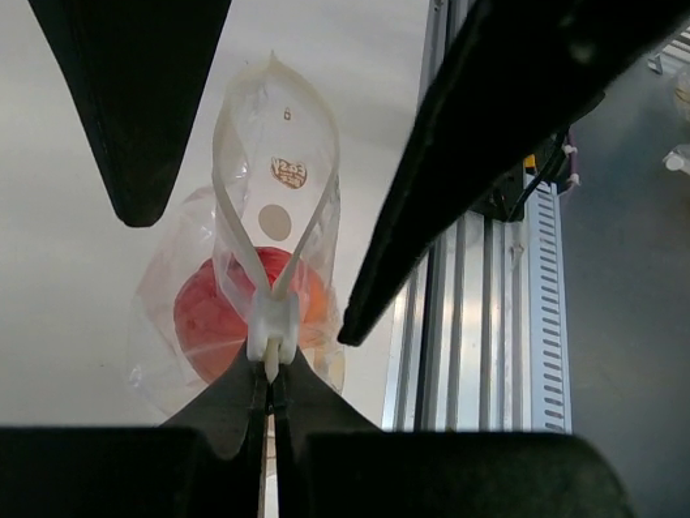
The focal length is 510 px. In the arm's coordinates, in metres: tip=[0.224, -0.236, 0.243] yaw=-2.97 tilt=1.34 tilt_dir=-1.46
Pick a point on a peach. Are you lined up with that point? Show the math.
Peach: at (211, 321)
Spot straight below the gripper: (274, 343)
Gap right in the picture ≈ -0.014 m
Gap up in the picture ≈ 0.022 m
Picture right, in the arm's axes = (cos(yaw), sin(yaw)) = (cos(-2.97), sin(-2.97)) = (-0.985, -0.171)
Picture up, in the arm's axes = (-sin(yaw), cos(yaw)) = (0.171, -0.985)
Move = gap right * picture right + gap up * picture up = -0.014 * (-0.985, -0.171) + 0.022 * (0.171, -0.985) = (0.018, -0.019) m
Goal = tip + move = (0.224, -0.236) + (0.018, -0.019) = (0.242, -0.255) m
Length of the move = sqrt(0.018^2 + (-0.019)^2) = 0.026 m
Lined up (within 0.02 m)? 0.026 >= 0.02, so no
